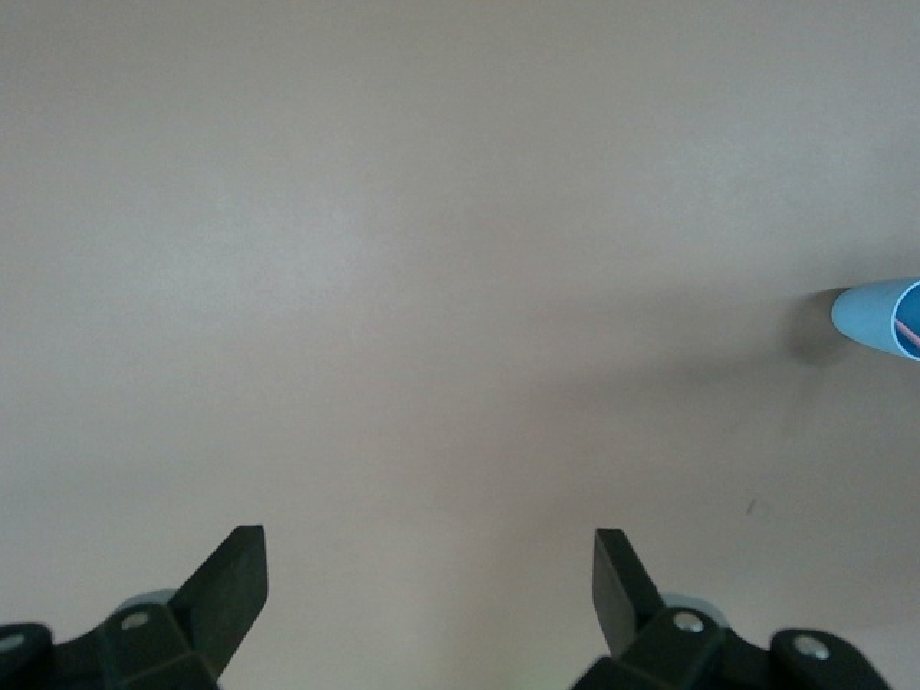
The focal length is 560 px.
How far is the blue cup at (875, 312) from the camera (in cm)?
55.1
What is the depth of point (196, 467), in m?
0.633
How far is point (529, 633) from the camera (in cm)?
66.2
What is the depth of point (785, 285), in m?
0.602
